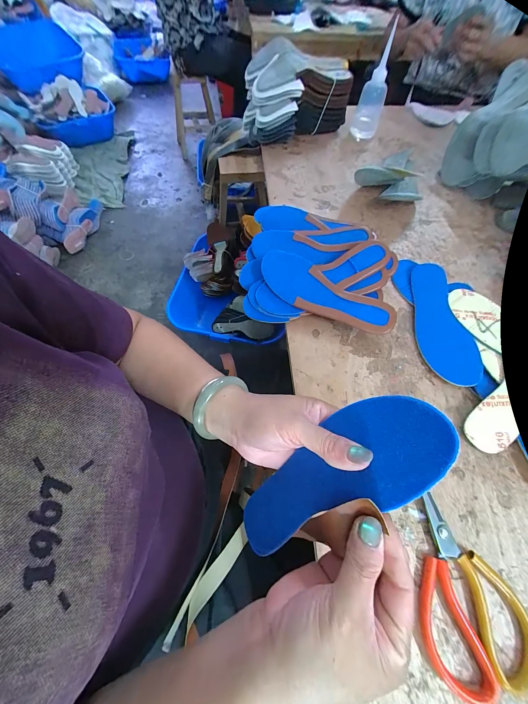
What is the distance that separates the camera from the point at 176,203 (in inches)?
67.40

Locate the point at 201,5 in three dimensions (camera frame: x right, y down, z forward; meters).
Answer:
(-0.342, -1.896, 1.380)

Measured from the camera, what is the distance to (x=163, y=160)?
1.93 m

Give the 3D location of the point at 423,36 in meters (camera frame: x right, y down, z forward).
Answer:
(0.415, -0.823, 0.659)

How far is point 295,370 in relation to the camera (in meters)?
0.36

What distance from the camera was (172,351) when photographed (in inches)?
12.04

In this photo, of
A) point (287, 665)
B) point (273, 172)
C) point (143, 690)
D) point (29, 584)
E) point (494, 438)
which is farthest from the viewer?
point (273, 172)

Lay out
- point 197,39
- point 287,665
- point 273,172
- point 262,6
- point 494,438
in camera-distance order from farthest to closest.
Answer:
1. point 197,39
2. point 262,6
3. point 273,172
4. point 494,438
5. point 287,665

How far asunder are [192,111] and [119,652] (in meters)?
2.66

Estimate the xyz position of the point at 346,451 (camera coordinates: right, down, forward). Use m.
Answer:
(0.060, 0.072, 0.183)

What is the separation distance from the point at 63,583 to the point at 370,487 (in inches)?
7.40

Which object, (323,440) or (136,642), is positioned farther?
(136,642)

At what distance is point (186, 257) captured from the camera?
1.14 metres

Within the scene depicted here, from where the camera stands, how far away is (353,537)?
17.1cm

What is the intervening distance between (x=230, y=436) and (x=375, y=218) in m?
0.52

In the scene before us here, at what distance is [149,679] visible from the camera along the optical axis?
0.21m

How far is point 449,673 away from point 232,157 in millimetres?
1453

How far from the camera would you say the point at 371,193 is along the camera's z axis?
1.809 feet

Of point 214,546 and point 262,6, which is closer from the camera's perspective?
point 214,546

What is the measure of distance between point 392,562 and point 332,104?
851 mm

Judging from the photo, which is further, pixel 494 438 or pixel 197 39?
pixel 197 39

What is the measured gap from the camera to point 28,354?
6.06 inches

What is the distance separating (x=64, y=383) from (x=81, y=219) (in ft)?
5.63
